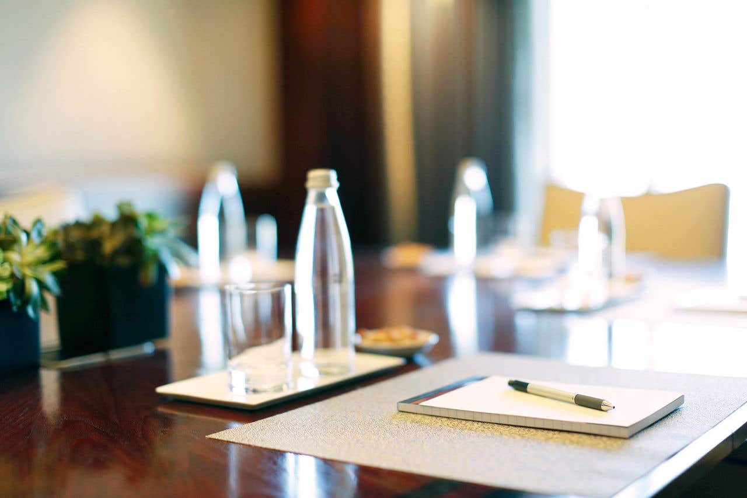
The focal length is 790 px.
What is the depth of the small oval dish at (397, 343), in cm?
108.4
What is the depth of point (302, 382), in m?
0.872
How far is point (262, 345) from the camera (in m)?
0.850
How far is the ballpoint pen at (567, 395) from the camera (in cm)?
74.7
